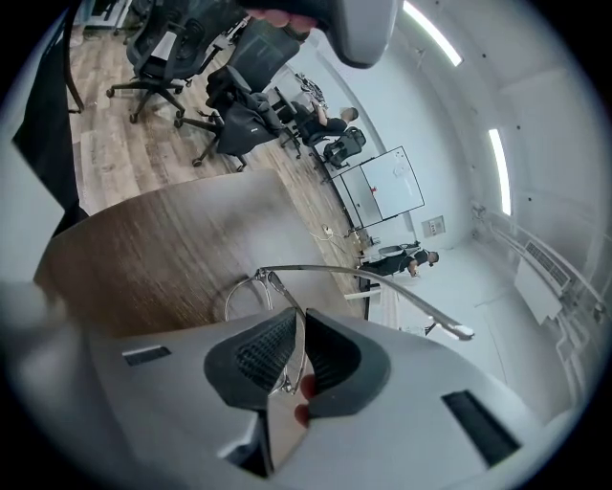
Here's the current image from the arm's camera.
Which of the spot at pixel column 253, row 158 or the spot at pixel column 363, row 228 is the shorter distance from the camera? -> the spot at pixel column 253, row 158
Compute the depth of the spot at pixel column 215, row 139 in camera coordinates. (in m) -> around 0.87 meters
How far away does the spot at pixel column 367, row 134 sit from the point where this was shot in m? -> around 2.49 meters
